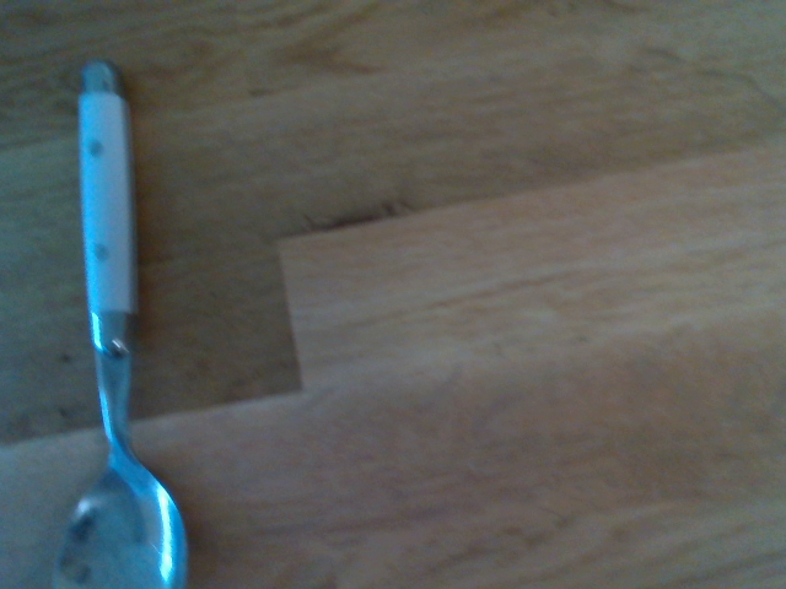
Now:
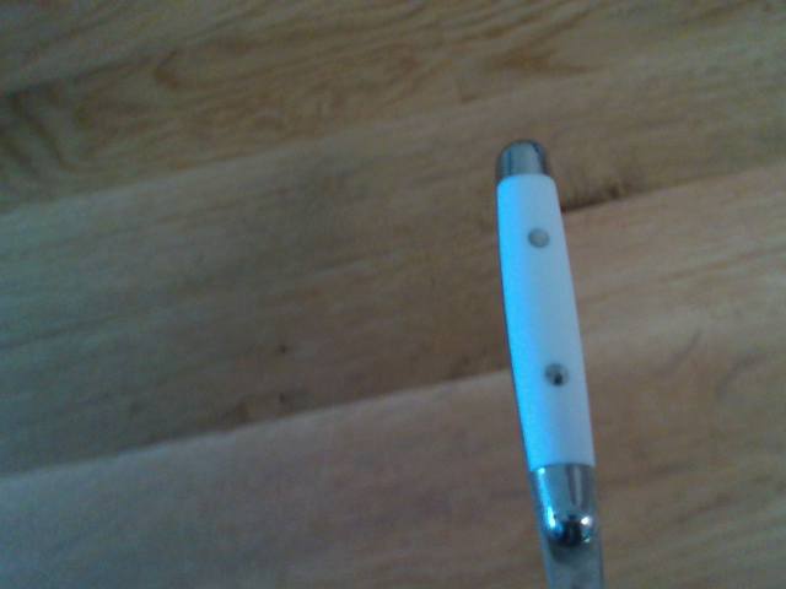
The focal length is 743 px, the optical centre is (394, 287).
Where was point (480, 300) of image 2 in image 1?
[256, 313]
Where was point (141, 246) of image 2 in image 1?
out of view
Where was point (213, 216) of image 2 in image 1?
[5, 212]
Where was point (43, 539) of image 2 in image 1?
out of view
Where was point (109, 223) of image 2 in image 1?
out of view
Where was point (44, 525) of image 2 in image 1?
out of view
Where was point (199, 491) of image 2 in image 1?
out of view
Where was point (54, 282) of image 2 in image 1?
out of view
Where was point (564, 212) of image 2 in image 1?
[346, 231]
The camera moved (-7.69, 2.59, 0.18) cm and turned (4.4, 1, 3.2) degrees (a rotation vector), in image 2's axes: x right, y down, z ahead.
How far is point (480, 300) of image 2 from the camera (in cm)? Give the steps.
Match in image 1: (256, 313)
Lens distortion: small
With the camera's turn undone = (256, 313) rotated by (-4.4, -1, -3.2) degrees = (245, 379)
Disparity in x = 245 - 480 = -235 px
Pixels from centre = 245 - 394 = -149 px
Depth = (focal length × move right - pixels from centre × move ahead) / disparity = (743 × (-7.69) - (-149) × 0.18) / (-235) = (-5713.67 - (-26.82)) / (-235) = -5686.85 / (-235) = 24.2 cm
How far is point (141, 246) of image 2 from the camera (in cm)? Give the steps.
Match in image 1: out of view, so can't triangulate
Depth ≈ 25.6 cm
